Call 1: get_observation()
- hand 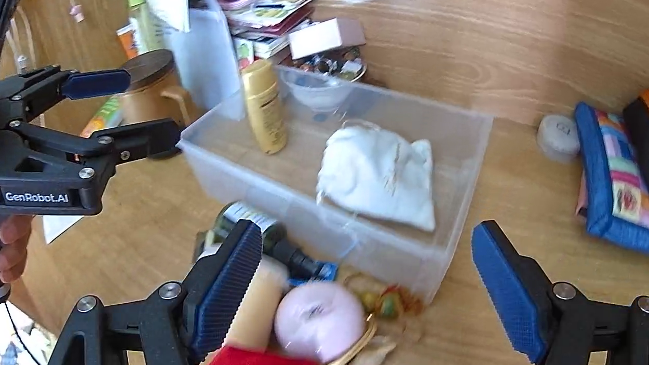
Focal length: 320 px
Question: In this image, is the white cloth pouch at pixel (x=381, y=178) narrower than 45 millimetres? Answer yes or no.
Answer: No

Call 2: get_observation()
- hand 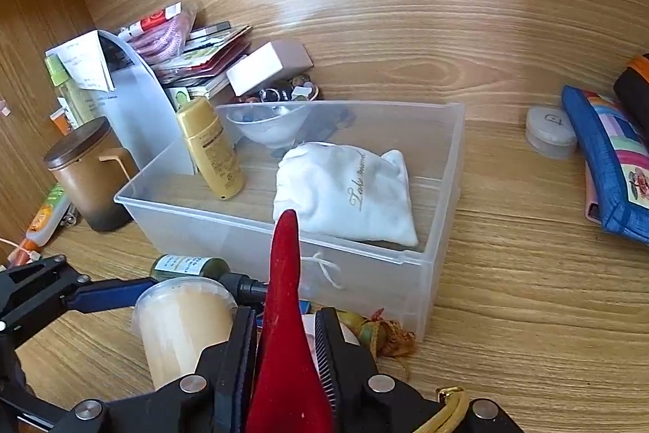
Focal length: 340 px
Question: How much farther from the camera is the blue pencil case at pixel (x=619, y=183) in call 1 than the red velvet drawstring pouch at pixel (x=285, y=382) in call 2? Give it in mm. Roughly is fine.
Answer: 147 millimetres

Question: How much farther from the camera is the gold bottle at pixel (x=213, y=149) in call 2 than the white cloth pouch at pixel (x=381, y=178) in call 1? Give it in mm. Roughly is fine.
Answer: 53 millimetres

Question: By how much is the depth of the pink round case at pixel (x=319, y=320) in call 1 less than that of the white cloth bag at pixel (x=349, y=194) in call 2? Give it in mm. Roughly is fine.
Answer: 51 millimetres

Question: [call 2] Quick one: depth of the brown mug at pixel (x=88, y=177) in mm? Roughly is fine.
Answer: 319 millimetres

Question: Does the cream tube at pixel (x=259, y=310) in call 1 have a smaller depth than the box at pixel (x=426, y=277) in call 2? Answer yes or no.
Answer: No

